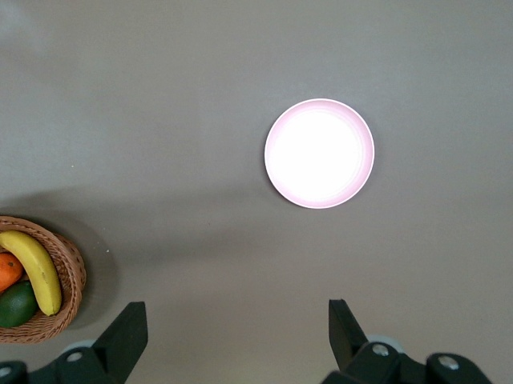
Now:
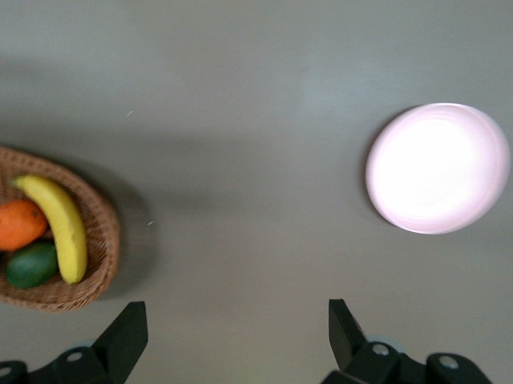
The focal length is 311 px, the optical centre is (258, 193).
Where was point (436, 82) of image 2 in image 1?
[301, 85]
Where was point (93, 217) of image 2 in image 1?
[59, 256]
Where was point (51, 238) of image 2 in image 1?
[28, 280]
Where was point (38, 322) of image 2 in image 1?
[34, 360]
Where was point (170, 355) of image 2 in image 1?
[151, 366]
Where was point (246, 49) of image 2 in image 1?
[148, 97]
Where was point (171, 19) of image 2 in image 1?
[87, 89]
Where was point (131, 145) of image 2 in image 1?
[78, 191]
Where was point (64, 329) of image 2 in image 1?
hidden
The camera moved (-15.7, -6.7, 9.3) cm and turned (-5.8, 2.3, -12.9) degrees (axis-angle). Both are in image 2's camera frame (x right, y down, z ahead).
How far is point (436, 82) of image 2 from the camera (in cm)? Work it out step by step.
Match in image 1: (301, 85)
Lens distortion: small
Corrected for the turn = (301, 85) rotated by (5.8, -2.3, 12.9) degrees = (317, 61)
Shift in x = 317 - 436 = -119 px
Pixels from centre = 317 - 258 = 59 px
Depth = (focal length × move right - pixels from centre × move ahead) / shift = (311 × (-15.7) - 59 × 9.3) / (-119) = (-4882.7 - 548.7) / (-119) = -5431.4 / (-119) = 45.6 cm
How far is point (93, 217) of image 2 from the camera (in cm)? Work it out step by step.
Match in image 1: (59, 256)
Lens distortion: small
Corrected for the turn = (59, 256) rotated by (5.8, -2.3, 12.9) degrees = (37, 177)
Shift in x = 37 - 93 = -56 px
Pixels from centre = 37 - 258 = -221 px
Depth = (focal length × move right - pixels from centre × move ahead) / shift = (311 × (-15.7) - (-221) × 9.3) / (-56) = (-4882.7 - (-2055.3)) / (-56) = -2827.4 / (-56) = 50.5 cm
